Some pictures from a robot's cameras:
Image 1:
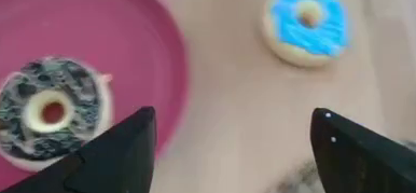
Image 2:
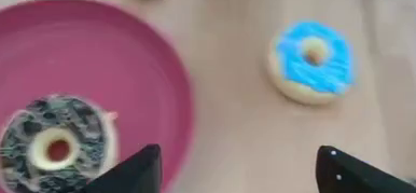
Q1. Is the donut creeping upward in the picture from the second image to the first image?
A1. yes

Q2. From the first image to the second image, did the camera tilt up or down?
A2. up

